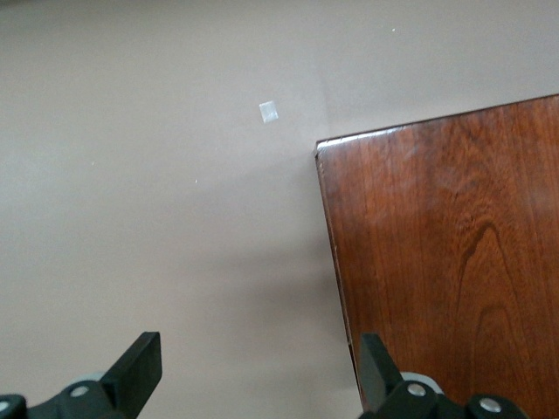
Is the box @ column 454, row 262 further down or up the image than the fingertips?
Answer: up
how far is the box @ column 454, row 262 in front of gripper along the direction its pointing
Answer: roughly 0.19 meters
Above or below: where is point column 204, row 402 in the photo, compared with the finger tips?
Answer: below
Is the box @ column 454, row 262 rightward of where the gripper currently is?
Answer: yes
